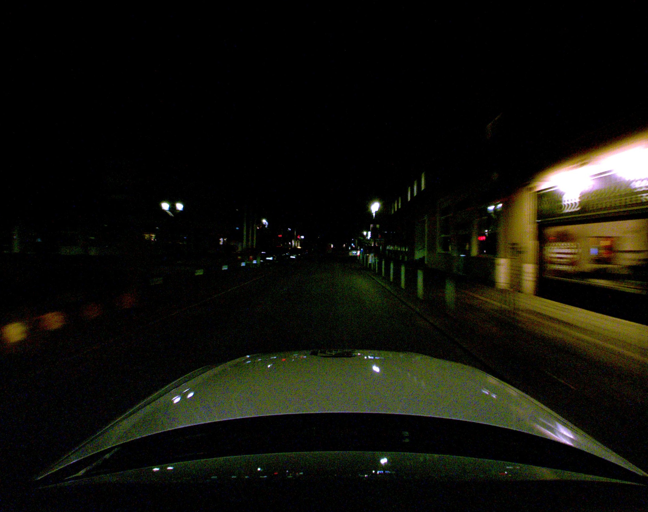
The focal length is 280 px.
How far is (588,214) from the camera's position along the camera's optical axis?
605cm

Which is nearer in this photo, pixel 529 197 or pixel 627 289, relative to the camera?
pixel 627 289

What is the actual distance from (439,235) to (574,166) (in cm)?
1054

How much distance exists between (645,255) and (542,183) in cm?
345

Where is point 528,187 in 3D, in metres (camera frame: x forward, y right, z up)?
(8.33, 6.36, 2.10)

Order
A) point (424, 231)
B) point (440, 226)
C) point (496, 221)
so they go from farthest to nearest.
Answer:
point (424, 231)
point (440, 226)
point (496, 221)

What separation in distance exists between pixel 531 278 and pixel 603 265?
5.99 feet

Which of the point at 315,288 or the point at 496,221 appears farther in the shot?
the point at 496,221

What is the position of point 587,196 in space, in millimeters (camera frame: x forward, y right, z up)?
(6012, 5916, 1311)

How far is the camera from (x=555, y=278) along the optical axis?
291 inches

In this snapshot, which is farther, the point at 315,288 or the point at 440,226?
the point at 440,226

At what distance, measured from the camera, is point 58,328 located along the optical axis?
16.0ft

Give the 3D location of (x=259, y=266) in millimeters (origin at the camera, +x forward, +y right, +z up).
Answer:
(19816, -4518, -711)

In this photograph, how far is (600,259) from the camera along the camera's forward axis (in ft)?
25.8

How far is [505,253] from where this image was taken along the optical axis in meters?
9.80

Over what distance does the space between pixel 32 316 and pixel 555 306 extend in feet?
35.8

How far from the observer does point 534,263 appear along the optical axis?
825 cm

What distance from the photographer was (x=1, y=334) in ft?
14.9

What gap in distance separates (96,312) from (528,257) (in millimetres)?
11400

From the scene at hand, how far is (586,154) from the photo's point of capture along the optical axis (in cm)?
635

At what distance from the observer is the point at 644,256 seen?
5.12 metres

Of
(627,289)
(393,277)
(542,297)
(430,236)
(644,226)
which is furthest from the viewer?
(430,236)

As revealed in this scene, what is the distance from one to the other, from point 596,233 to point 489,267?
126 inches
